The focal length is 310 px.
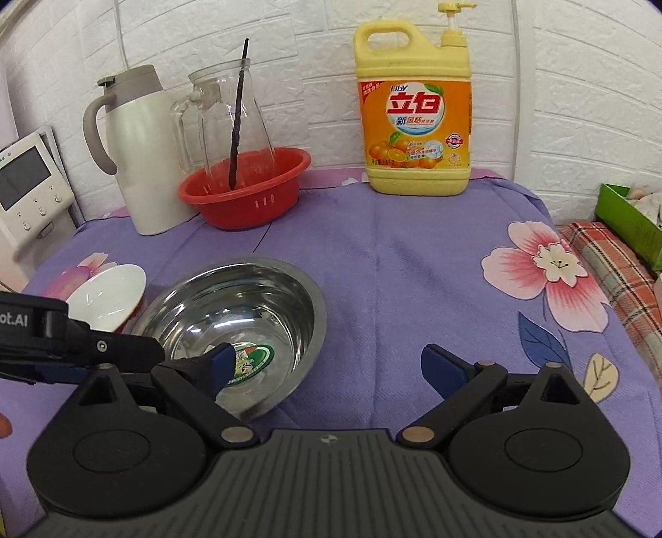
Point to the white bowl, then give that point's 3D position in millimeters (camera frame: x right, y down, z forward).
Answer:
(108, 298), at (-224, 28, 251)

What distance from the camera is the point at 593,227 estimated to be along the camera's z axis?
1.355 feet

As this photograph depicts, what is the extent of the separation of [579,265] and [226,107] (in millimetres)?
429

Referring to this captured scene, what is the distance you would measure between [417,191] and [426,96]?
0.127 meters

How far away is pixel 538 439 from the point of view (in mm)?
46

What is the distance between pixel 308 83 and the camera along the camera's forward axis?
0.408 metres

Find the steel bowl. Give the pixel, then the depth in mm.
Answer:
[240,323], 234 mm

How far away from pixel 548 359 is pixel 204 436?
21.4 centimetres

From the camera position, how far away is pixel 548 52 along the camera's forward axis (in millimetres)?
304

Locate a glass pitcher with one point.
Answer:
(228, 116)

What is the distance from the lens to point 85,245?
0.436 meters

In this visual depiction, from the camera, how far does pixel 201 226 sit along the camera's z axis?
407 millimetres

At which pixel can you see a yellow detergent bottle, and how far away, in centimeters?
(414,120), 32.8 centimeters

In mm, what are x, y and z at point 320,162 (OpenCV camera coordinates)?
(-18, -180, 489)

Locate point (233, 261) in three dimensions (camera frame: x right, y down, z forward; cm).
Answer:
(-7.8, -0.8, 23.8)

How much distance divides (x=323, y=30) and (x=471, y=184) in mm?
317

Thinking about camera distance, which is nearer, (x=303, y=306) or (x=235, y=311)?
(x=303, y=306)

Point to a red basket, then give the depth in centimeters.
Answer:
(244, 190), 32.0 centimeters

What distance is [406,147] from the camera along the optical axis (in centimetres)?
35.2

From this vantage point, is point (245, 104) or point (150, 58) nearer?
point (245, 104)

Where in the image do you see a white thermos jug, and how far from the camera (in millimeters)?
(141,153), 343 millimeters

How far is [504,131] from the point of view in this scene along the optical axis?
16.23 inches

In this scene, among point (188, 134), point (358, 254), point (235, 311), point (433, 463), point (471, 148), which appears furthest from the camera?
point (471, 148)
